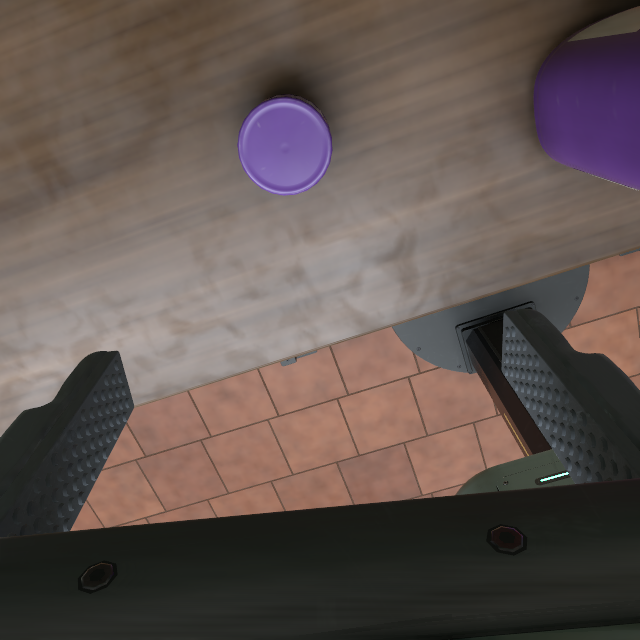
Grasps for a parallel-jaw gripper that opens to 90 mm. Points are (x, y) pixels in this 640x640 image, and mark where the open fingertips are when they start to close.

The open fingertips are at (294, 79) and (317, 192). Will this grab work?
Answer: Yes

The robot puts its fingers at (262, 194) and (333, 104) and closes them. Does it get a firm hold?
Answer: Yes

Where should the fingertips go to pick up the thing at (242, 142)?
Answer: [[229, 117], [343, 165]]

